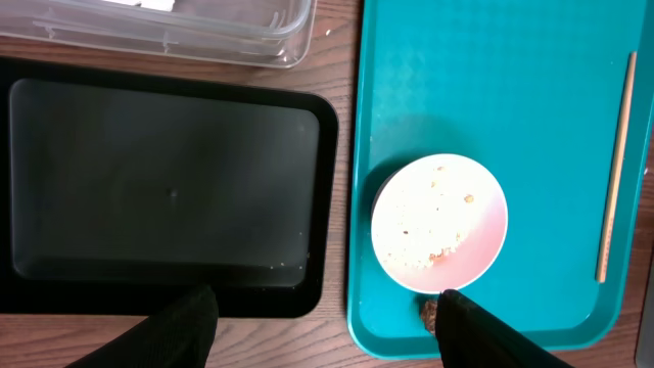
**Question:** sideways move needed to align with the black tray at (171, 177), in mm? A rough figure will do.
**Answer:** left: 134 millimeters

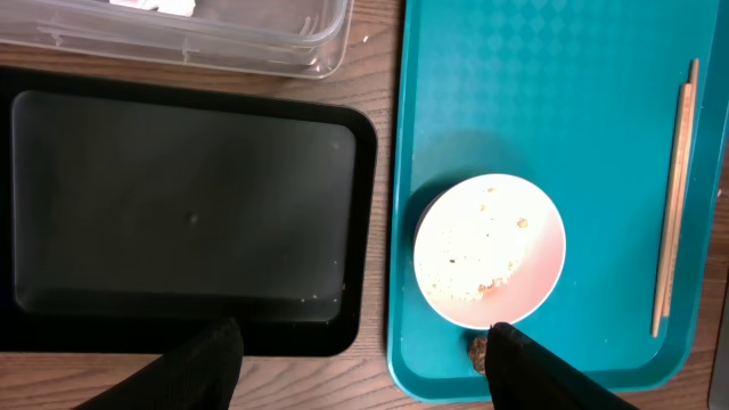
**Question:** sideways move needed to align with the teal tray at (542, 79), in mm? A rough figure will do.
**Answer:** right: 151 millimeters

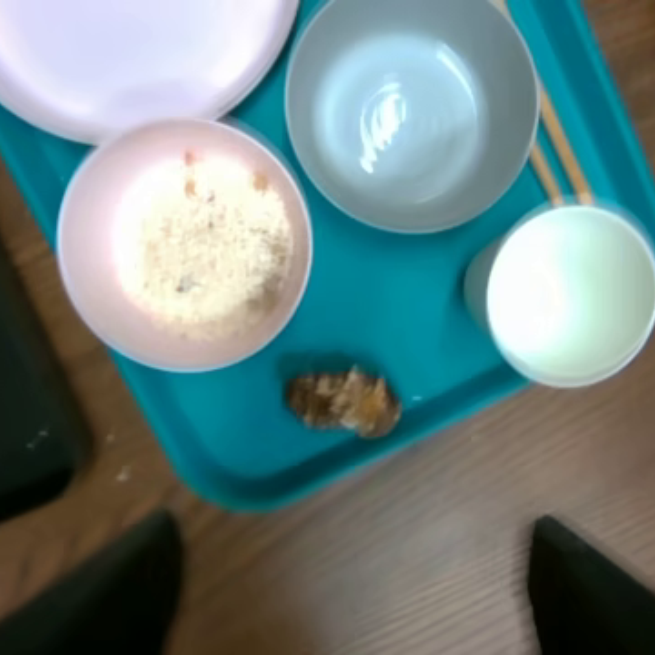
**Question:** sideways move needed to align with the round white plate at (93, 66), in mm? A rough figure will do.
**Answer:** left: 137 millimeters

